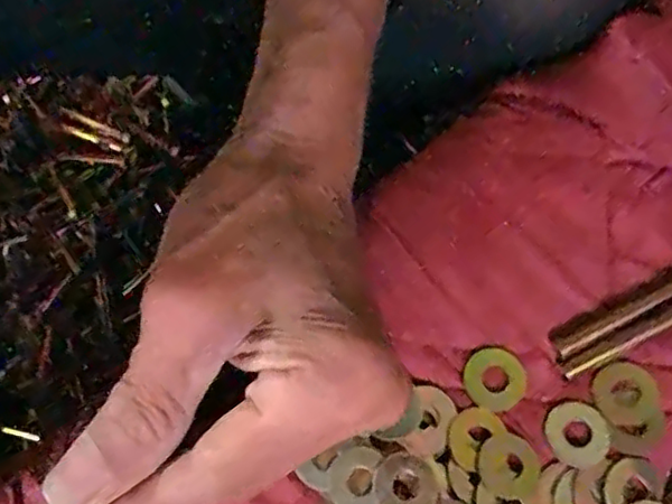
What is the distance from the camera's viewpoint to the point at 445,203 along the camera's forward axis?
1.015 ft

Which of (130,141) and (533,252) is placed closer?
(533,252)

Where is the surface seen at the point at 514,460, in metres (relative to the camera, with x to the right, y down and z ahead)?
(0.069, 0.081, 0.282)

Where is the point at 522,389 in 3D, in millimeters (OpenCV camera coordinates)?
(74, 54, 289)

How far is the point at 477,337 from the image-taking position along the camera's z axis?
0.30 m

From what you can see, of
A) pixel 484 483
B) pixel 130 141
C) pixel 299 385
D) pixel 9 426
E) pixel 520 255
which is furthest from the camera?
pixel 130 141

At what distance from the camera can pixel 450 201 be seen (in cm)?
31.0

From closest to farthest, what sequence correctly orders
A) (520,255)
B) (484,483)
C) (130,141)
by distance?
(484,483)
(520,255)
(130,141)

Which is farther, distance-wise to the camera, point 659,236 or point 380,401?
point 659,236

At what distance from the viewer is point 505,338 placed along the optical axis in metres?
0.29

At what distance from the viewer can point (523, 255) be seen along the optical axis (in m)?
0.30

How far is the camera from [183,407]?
194 millimetres

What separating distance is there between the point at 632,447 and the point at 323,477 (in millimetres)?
120

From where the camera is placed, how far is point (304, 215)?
20.0cm

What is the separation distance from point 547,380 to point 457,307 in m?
0.04

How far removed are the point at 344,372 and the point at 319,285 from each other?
2.4 cm

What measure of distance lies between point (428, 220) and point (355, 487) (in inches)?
4.42

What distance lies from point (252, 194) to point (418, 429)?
13.3cm

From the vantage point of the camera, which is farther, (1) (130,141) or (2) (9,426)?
(1) (130,141)

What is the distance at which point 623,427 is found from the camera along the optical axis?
0.936ft

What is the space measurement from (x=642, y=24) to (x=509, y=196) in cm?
9.5

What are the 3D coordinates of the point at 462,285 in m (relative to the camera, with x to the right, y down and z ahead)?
(0.052, 0.014, 0.301)

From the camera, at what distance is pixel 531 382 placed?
291mm
